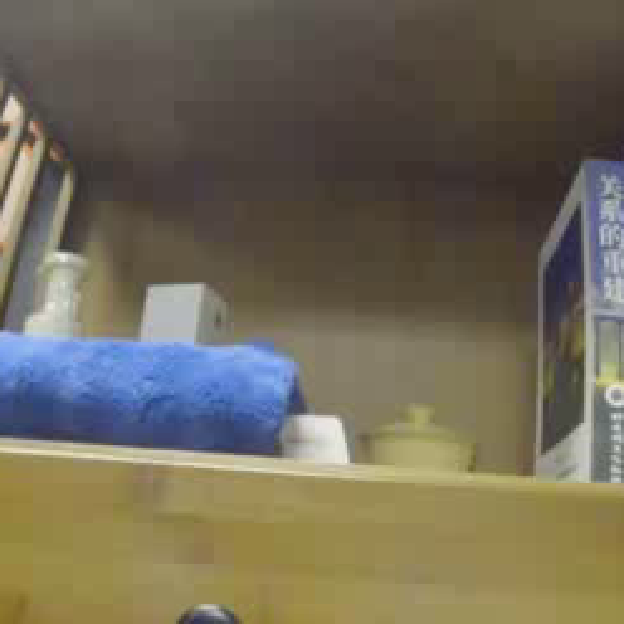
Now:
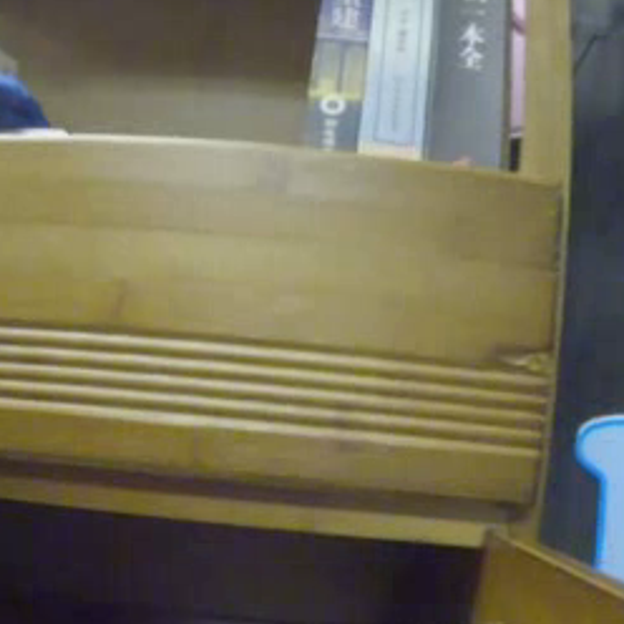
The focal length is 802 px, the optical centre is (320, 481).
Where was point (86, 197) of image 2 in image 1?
[458, 554]
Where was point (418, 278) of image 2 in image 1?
out of view
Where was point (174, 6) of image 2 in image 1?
[368, 229]
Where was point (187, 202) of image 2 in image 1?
[566, 559]
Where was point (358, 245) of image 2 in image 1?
out of view
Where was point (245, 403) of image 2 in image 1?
out of view
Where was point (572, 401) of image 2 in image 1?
out of view
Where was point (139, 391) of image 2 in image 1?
out of view
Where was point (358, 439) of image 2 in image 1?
out of view
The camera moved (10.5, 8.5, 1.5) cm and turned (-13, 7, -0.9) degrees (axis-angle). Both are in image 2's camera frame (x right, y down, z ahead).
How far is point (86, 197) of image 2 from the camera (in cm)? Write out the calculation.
Match in image 1: (458, 554)
Lens distortion: too large to triangulate
Depth by eye ≈ 27.9 cm
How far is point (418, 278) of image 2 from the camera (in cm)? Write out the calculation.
Match in image 1: out of view, so can't triangulate
Depth by eye ≈ 28.3 cm
